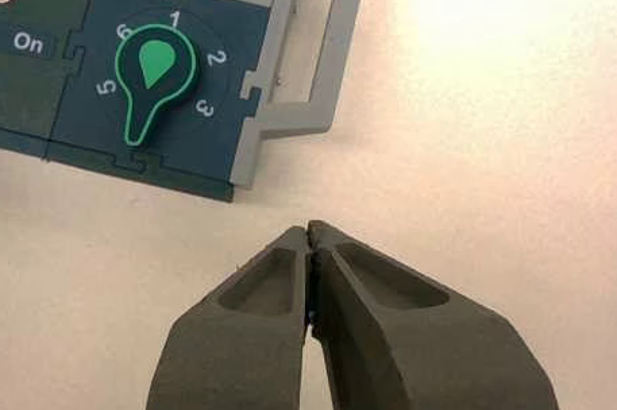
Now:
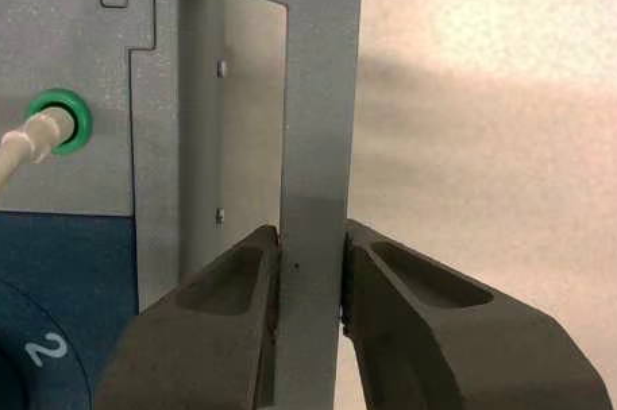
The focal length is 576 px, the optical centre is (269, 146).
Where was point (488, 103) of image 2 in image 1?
[417, 52]
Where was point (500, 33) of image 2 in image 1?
[423, 19]
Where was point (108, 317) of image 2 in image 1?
[252, 46]
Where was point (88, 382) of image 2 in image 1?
[236, 77]
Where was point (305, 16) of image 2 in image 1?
out of view
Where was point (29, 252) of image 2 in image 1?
[226, 14]
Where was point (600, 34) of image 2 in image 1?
[470, 25]
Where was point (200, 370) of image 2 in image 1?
on the gripper
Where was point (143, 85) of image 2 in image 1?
out of view
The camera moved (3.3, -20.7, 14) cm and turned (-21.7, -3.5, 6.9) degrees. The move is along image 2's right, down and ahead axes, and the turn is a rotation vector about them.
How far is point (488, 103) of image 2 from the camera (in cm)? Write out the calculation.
Same point in image 1: (417, 52)
Lens distortion: small
With the camera's turn undone = (417, 52) rotated by (21.7, 3.5, -6.9) degrees = (453, -228)
Disparity in y = -228 - 103 = -331 px
Pixels from centre = -228 - 146 = -374 px
Depth = (focal length * move down - pixels from centre * move ahead) / disparity = (576 * (-20.7) - (-374) * 14) / (-331) = (-11923.2 - (-5236)) / (-331) = -6687.2 / (-331) = 20.2 cm
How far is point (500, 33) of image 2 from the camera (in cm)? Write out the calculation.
Same point in image 1: (423, 19)
Lens distortion: small
With the camera's turn undone = (423, 19) rotated by (21.7, 3.5, -6.9) degrees = (460, -276)
Disparity in y = -276 - 33 = -309 px
Pixels from centre = -276 - 146 = -422 px
Depth = (focal length * move down - pixels from centre * move ahead) / disparity = (576 * (-20.7) - (-422) * 14) / (-309) = (-11923.2 - (-5908)) / (-309) = -6015.2 / (-309) = 19.5 cm
